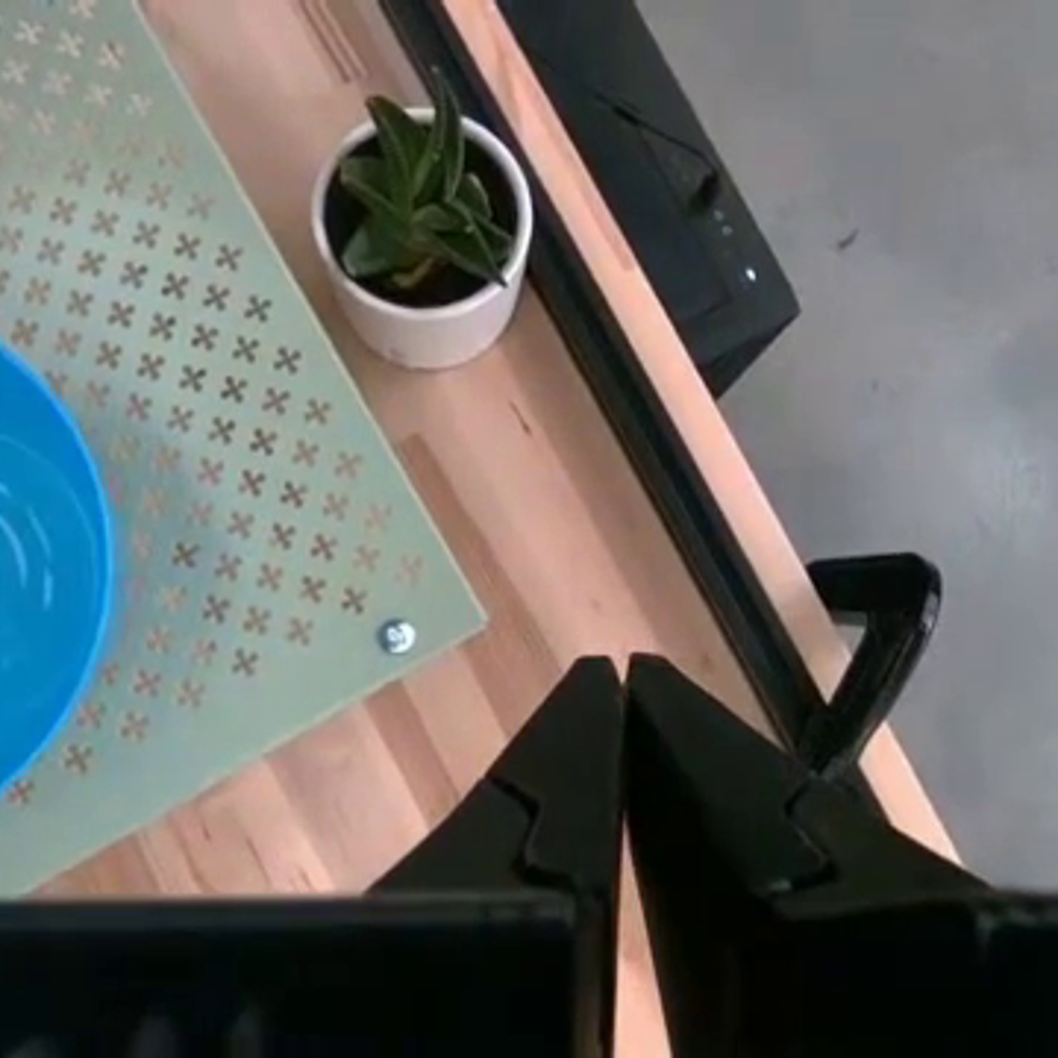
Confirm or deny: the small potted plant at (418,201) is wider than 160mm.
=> no
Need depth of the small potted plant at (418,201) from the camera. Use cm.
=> 32
